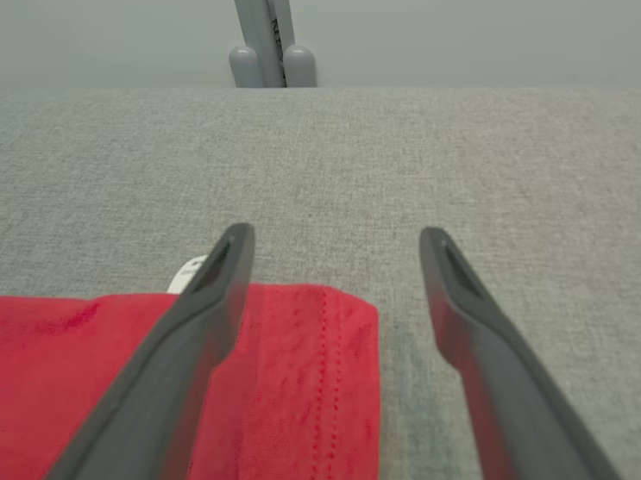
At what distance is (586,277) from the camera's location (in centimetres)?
15.2

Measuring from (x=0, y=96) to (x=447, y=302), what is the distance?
348 millimetres

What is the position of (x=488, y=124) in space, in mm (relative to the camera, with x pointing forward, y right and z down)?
(219, 91, -63)

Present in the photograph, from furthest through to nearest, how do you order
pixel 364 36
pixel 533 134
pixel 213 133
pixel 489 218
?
pixel 364 36 → pixel 213 133 → pixel 533 134 → pixel 489 218

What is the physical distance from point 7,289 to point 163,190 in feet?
0.24

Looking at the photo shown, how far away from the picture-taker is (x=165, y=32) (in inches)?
20.27

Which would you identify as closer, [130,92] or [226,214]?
[226,214]

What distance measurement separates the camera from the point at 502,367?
6.8cm

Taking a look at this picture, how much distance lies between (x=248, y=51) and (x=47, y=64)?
0.973 feet

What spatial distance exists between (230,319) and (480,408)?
5.0 centimetres

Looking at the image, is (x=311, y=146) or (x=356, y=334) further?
(x=311, y=146)

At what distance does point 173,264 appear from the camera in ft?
0.56

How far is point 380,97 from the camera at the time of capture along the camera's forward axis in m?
0.25

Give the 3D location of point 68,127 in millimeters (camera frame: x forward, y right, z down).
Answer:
(250, -149, -67)

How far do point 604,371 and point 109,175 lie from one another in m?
0.22

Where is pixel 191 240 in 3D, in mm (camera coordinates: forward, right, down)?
(177, -53, 0)

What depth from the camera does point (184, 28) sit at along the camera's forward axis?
50.7 centimetres

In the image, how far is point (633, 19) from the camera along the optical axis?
0.41 meters

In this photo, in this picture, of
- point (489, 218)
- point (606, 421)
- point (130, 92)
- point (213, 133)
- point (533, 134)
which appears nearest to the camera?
point (606, 421)

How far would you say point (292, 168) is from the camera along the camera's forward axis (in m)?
0.20

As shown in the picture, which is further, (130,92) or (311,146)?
(130,92)

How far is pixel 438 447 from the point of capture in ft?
0.40

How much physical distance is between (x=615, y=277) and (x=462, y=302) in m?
0.11
